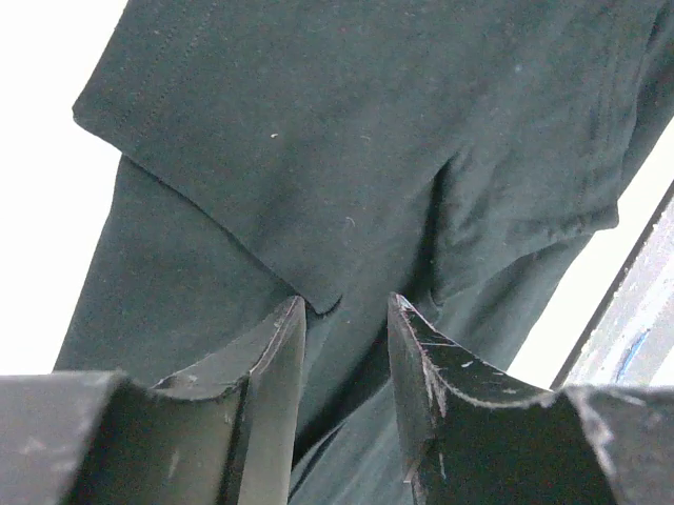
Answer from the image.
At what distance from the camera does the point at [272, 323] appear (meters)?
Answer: 0.113 meters
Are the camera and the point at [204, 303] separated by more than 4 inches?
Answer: yes
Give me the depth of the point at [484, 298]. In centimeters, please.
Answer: 23.0 centimeters
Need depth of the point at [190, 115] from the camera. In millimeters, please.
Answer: 142 millimeters
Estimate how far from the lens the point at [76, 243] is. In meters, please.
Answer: 0.144 meters
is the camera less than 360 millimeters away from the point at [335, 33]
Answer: yes
